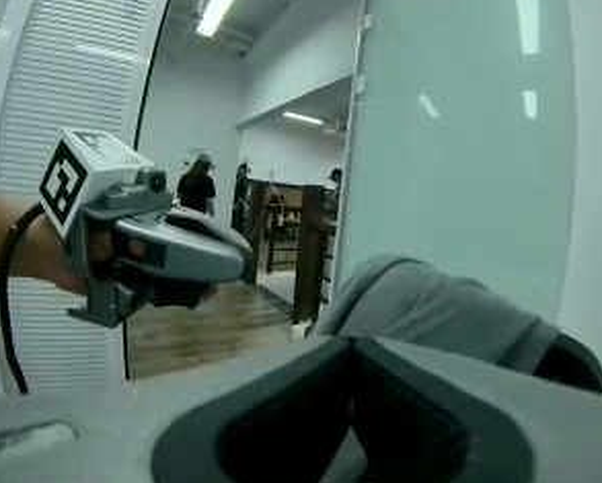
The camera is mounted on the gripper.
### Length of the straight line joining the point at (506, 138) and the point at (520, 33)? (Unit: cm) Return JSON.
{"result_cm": 44.3}

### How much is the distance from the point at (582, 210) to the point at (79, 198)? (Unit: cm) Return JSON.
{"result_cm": 125.0}

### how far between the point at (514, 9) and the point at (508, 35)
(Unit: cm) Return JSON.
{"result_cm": 12.9}

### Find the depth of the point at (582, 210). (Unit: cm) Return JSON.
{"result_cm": 78.7}

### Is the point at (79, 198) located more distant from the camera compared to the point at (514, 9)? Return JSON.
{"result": false}

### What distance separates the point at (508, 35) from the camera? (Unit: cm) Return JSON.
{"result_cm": 86.9}

